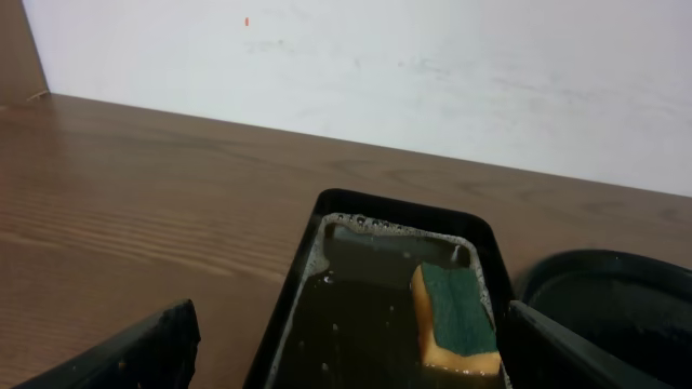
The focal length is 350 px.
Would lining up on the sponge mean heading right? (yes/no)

yes

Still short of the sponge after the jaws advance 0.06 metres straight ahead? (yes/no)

yes

